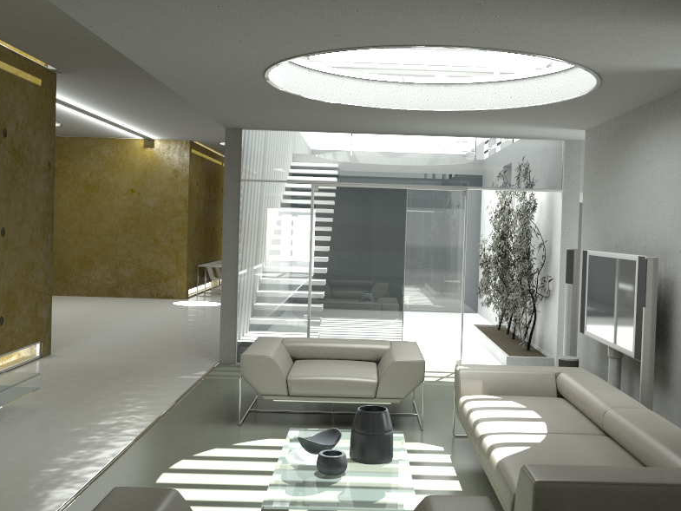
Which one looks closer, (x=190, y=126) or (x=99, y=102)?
(x=99, y=102)

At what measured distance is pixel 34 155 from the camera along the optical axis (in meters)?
8.61

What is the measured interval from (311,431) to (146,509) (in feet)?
8.45

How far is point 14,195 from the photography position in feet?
26.8

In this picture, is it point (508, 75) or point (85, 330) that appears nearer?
point (508, 75)

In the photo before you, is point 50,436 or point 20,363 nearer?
point 50,436

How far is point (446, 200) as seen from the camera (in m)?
8.77

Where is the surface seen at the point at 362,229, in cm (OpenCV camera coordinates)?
(25, -30, 881)

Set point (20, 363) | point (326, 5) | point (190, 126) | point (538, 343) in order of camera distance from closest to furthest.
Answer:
point (326, 5)
point (20, 363)
point (538, 343)
point (190, 126)

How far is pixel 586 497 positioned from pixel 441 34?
2.53 metres

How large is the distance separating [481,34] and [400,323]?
504 cm

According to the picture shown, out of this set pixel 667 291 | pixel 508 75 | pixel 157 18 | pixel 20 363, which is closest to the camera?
pixel 157 18

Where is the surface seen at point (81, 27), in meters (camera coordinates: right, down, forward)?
(-2.28, -2.02, 6.89)

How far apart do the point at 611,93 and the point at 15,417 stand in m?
5.35

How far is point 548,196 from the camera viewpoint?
9.43 metres

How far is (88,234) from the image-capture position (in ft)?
53.0

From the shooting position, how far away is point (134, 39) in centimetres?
468

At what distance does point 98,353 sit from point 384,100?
487 cm

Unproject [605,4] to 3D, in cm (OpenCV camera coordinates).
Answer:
(125, -118, 357)

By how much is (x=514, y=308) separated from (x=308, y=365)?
3878 mm

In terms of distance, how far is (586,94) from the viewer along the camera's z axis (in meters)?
5.91

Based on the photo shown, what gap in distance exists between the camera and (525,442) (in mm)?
4306

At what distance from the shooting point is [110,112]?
40.3ft
